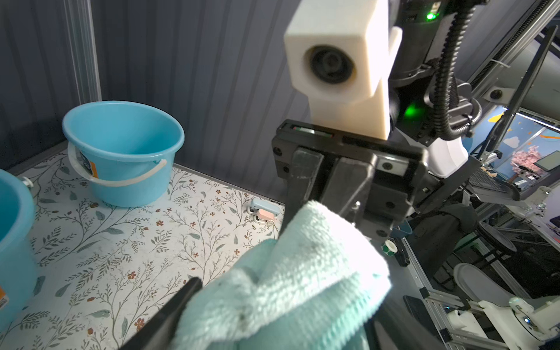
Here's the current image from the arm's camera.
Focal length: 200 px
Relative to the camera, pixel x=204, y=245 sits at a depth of 20 inches.
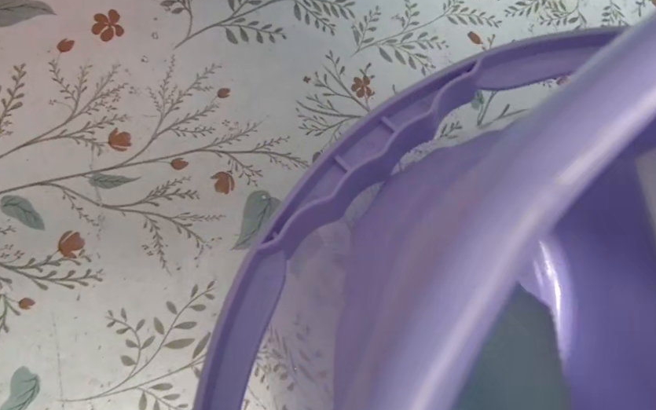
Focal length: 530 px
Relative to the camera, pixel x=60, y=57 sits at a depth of 11 inches.
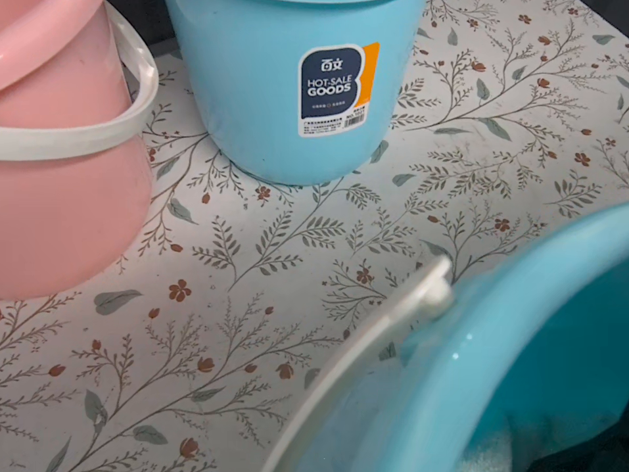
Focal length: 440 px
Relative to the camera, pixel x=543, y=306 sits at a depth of 3 inches.
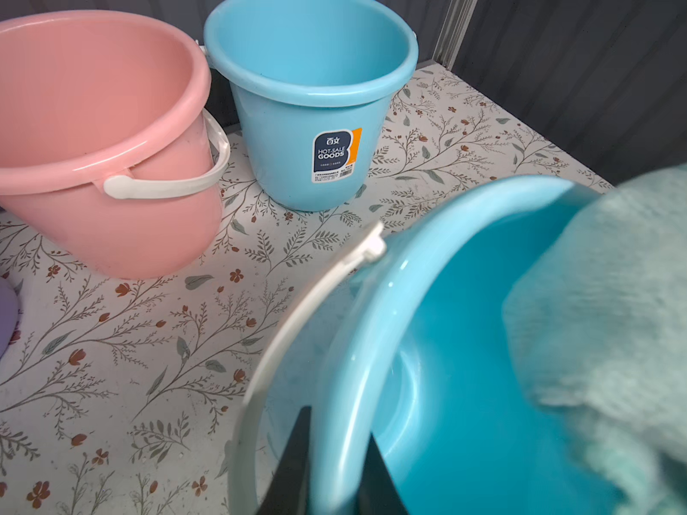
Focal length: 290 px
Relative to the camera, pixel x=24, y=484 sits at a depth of 9 inches.
